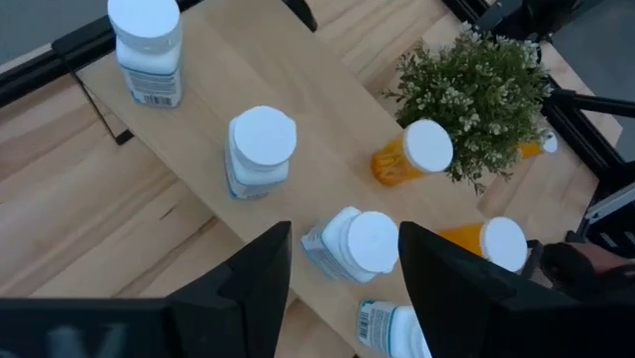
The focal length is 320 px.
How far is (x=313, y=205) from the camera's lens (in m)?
0.29

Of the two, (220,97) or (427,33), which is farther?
(427,33)

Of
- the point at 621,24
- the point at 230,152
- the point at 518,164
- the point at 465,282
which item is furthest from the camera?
the point at 621,24

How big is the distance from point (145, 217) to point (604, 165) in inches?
33.63

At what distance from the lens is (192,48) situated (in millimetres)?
285

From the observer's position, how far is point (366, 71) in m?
0.53

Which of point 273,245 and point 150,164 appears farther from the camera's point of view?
point 150,164

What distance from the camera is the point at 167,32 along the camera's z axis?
19.7cm

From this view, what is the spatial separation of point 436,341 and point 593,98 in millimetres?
738

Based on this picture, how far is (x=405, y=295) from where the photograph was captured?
298 mm

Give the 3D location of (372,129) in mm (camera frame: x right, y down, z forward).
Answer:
(57, -51, 333)

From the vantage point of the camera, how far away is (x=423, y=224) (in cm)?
32.6

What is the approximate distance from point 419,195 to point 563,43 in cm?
263.4

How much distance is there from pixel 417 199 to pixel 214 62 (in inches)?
9.28

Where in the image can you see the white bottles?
[260, 149]

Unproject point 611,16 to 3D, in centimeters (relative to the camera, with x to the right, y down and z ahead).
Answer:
(229.5, -126.6, 250.0)

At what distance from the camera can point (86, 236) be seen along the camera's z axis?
0.34 meters

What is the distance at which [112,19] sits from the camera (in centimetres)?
18.8
